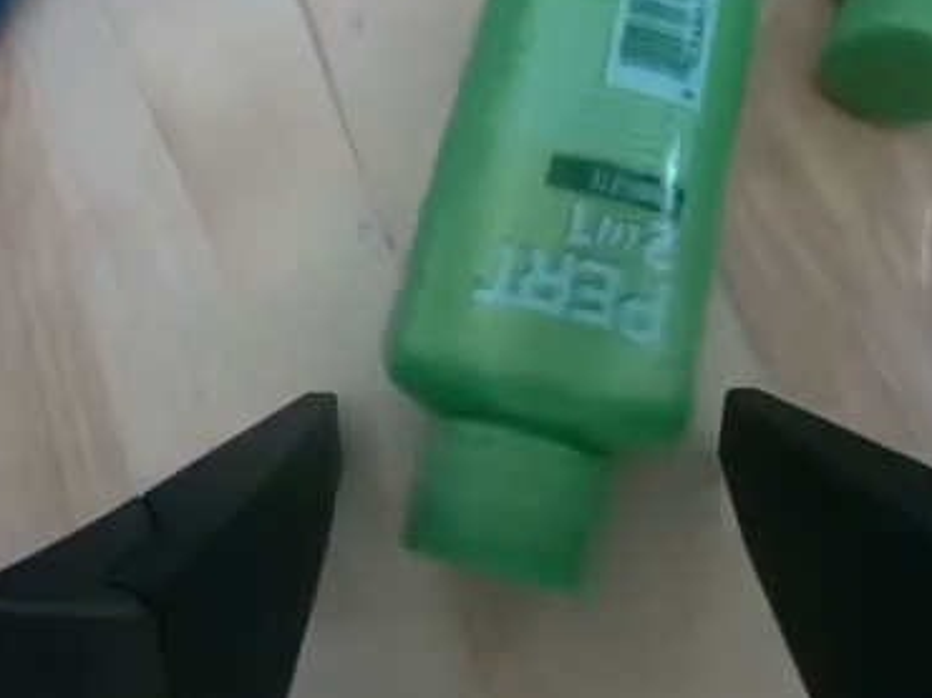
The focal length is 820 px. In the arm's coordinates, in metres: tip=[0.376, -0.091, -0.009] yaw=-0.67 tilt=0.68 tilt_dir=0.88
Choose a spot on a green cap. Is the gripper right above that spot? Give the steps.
Green cap: pixel (510, 500)
Spot straight below the gripper: (539, 409)
Gap right in the picture ≈ -0.005 m
Gap up in the picture ≈ -0.013 m
Picture right, in the arm's axes = (cos(yaw), sin(yaw)) = (cos(-0.67), sin(-0.67)) = (0.784, -0.621)
Picture up, in the arm's axes = (-sin(yaw), cos(yaw)) = (0.621, 0.784)
Move = gap right × picture right + gap up × picture up = -0.005 × (0.784, -0.621) + (-0.013) × (0.621, 0.784) = (-0.012, -0.007) m
Target = tip + move = (0.376, -0.091) + (-0.012, -0.007) = (0.364, -0.098) m
Distance to move = √((-0.012)² + (-0.007)²) = 0.014 m
Lined up (within 0.02 m)? 0.014 < 0.02, so yes
